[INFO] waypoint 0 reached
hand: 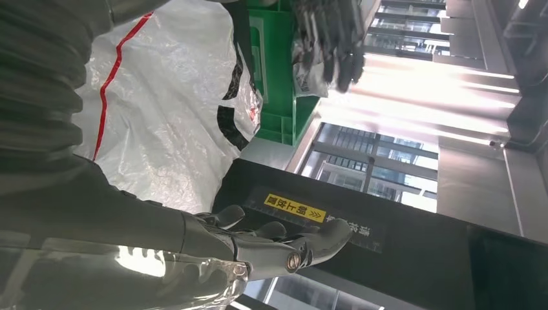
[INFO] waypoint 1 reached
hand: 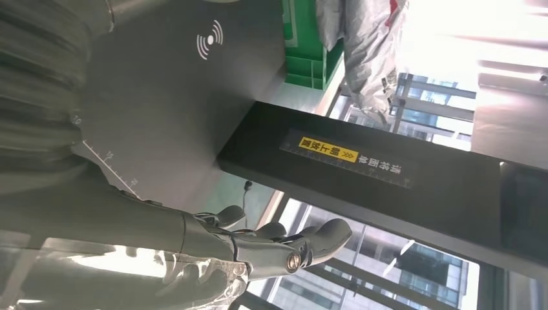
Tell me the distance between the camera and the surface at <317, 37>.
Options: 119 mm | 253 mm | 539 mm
539 mm
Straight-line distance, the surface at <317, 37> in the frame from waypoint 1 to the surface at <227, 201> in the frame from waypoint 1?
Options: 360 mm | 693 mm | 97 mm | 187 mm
360 mm
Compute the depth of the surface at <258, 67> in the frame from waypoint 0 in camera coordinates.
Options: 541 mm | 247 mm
541 mm
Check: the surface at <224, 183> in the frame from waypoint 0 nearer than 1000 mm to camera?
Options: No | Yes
Yes
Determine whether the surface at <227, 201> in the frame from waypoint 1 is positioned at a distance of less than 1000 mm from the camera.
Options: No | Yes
Yes
